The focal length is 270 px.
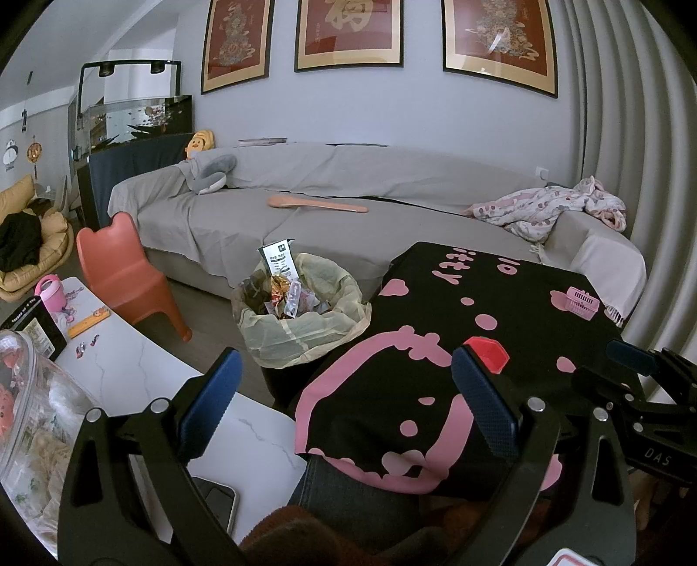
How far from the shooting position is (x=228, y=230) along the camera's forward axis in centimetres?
97.2

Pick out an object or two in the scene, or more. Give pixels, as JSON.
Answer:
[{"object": "bin", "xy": [301, 314]}]

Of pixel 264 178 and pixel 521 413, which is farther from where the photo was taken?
pixel 264 178

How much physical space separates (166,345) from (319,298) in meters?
0.875

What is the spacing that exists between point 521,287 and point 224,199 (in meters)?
1.334

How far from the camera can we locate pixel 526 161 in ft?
3.764

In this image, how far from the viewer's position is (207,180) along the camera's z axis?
1.376 m

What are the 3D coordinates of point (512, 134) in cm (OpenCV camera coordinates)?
(92.1, -79.5, 111.7)

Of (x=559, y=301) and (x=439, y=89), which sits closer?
(x=559, y=301)

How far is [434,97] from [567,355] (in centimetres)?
143.7

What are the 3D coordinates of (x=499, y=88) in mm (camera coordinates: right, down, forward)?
(847, -1052, 1018)

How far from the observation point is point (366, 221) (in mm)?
993

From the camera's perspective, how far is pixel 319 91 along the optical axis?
137.3cm

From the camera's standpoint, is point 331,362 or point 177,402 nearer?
point 177,402

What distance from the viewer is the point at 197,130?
1.769 m

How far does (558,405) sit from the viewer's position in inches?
9.19

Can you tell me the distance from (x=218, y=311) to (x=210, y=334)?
0.153m

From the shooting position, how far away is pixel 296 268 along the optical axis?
1.816ft
